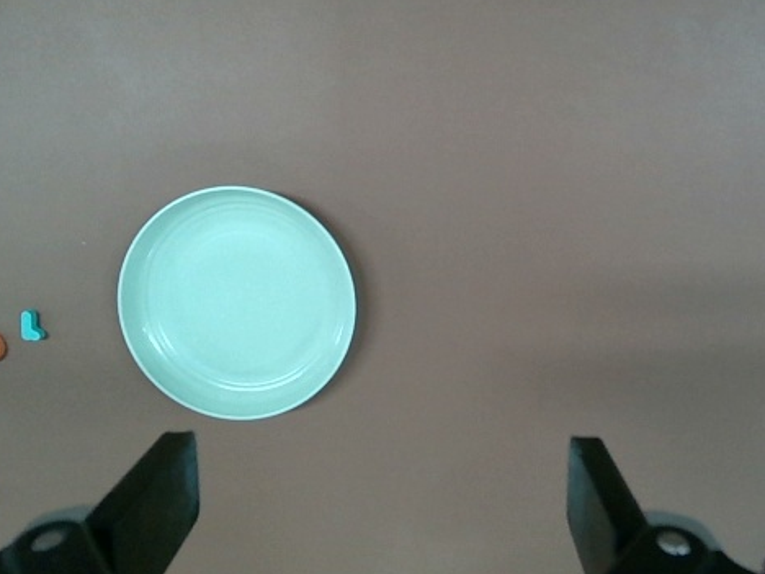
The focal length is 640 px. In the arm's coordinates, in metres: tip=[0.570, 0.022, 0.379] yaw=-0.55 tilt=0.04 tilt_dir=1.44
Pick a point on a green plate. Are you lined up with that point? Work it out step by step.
Green plate: pixel (236, 287)
Spot straight below the gripper: (421, 254)
Offset right in the picture ≈ -0.160 m
Offset up in the picture ≈ -0.026 m
Picture right, in the arm's axes = (cos(yaw), sin(yaw)) = (cos(-0.55), sin(-0.55)) = (0.853, -0.523)
Picture up, in the arm's axes = (-sin(yaw), cos(yaw)) = (0.523, 0.853)
Move = offset right × picture right + offset up × picture up = -0.160 × (0.853, -0.523) + (-0.026) × (0.523, 0.853) = (-0.150, 0.062) m
Target = tip + move = (0.570, 0.022) + (-0.150, 0.062) = (0.420, 0.084) m
Distance to move = √((-0.150)² + 0.062²) = 0.162 m
Lined up (within 0.02 m)? 0.162 ≥ 0.02, so no
